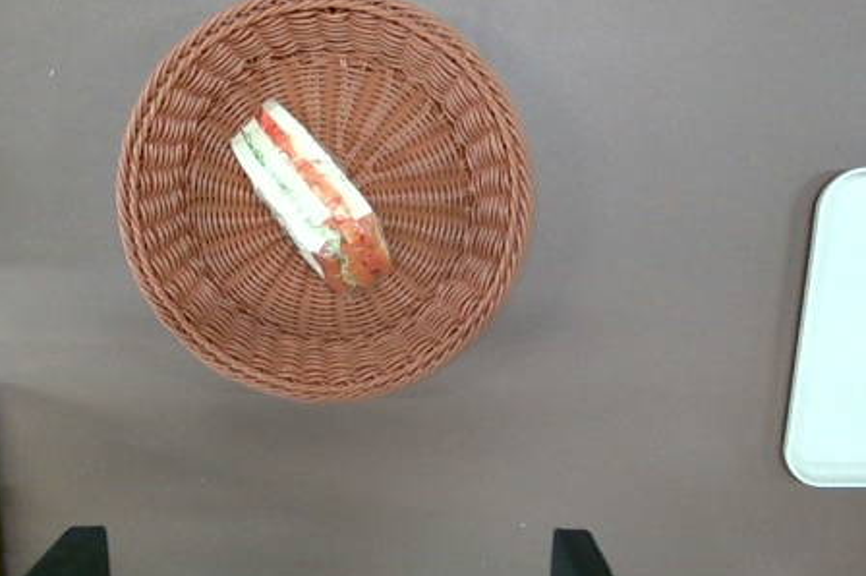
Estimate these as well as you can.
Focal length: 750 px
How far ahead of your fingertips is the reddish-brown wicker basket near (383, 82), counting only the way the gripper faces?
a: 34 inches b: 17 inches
b
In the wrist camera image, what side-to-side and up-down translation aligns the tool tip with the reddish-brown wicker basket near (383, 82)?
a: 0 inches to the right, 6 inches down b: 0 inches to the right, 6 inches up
b
